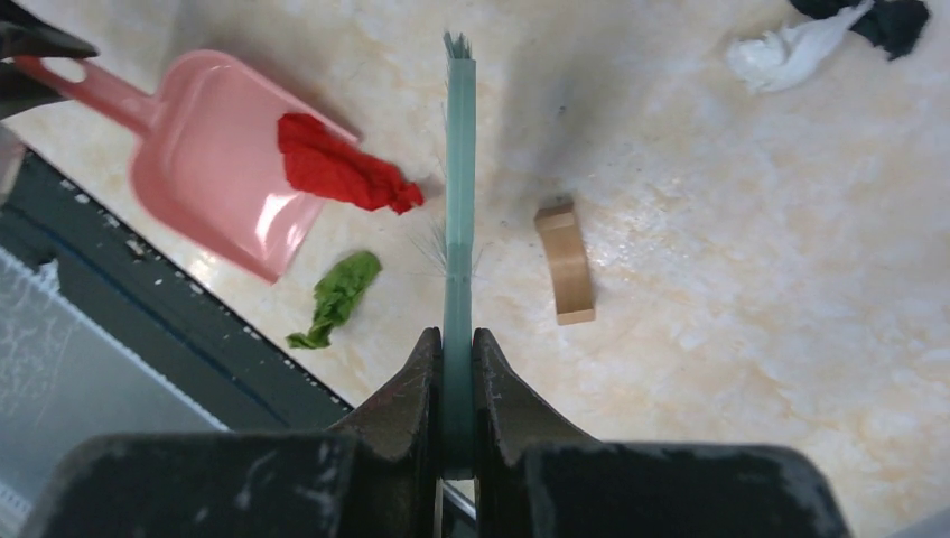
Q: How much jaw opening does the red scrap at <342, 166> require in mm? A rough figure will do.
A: roughly 41 mm
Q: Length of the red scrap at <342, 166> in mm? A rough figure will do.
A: roughly 103 mm
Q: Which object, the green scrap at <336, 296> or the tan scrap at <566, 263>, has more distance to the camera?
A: the green scrap
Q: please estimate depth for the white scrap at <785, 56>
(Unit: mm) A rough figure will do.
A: roughly 246 mm
